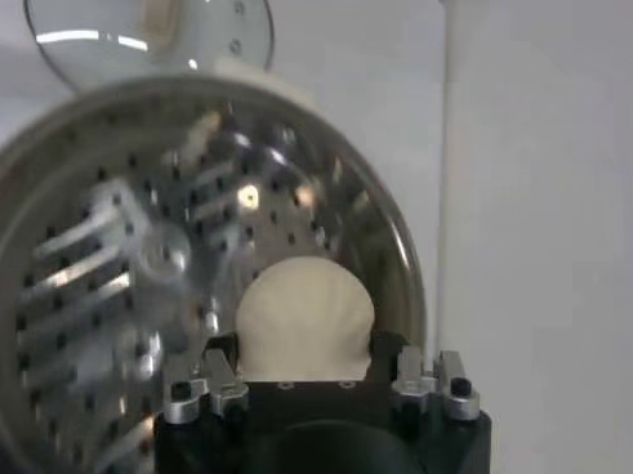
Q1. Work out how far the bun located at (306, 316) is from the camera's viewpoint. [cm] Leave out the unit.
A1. 22.0

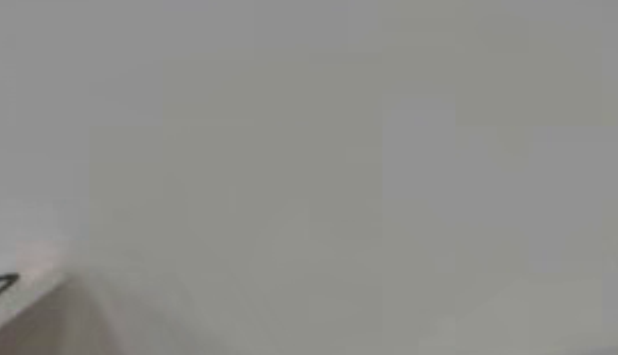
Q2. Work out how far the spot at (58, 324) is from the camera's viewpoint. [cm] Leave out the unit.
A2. 71.9

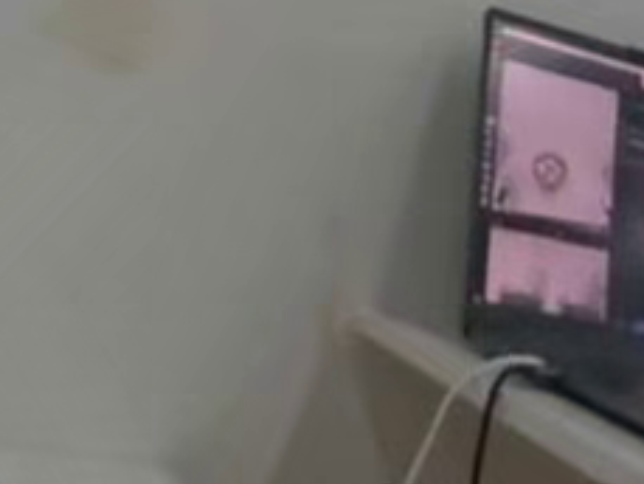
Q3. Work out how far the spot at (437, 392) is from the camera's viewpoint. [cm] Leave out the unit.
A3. 82.5

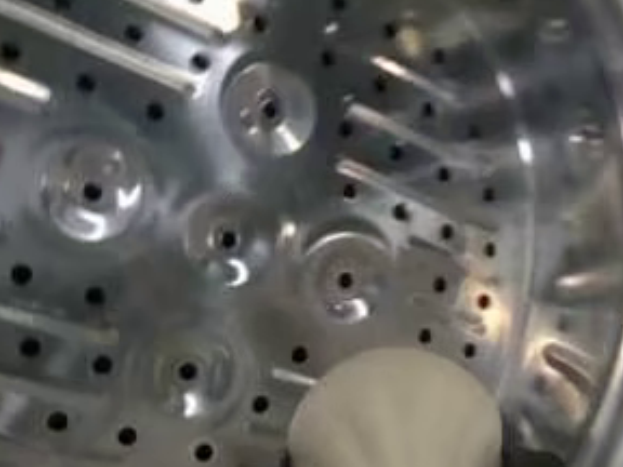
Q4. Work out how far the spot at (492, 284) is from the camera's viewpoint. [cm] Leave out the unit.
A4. 31.7

